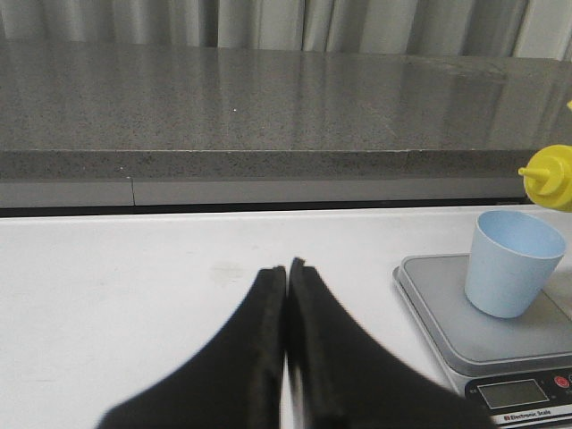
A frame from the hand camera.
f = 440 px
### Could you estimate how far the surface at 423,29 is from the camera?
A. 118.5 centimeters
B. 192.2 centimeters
A

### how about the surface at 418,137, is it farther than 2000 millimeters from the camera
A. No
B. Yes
A

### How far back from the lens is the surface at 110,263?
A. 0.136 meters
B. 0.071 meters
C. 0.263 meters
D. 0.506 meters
D

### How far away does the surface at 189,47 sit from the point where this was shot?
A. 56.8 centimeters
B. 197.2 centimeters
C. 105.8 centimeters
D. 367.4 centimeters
C

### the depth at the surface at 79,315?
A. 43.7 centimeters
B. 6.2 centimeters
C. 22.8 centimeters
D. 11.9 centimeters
A

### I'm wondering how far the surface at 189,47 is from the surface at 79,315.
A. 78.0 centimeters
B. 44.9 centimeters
A

